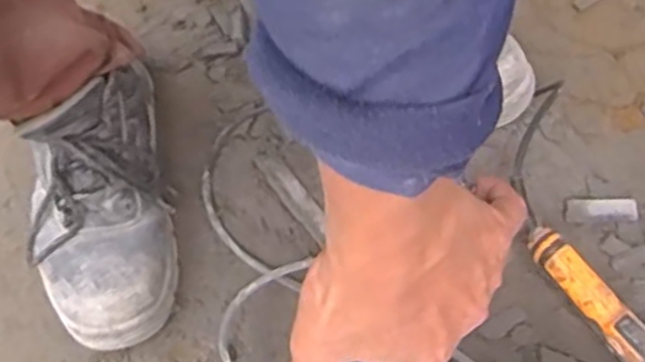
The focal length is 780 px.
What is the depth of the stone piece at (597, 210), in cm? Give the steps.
Edges: (564, 211), (638, 210)
Physical size ~ 6.8 cm
Size in the image = sqrt((638 - 564)**2 + (211 - 210)**2) = 74 px
Distance from the camera = focal length * physical size / size in the image = 780 * 6.8 / 74 = 71.7 cm
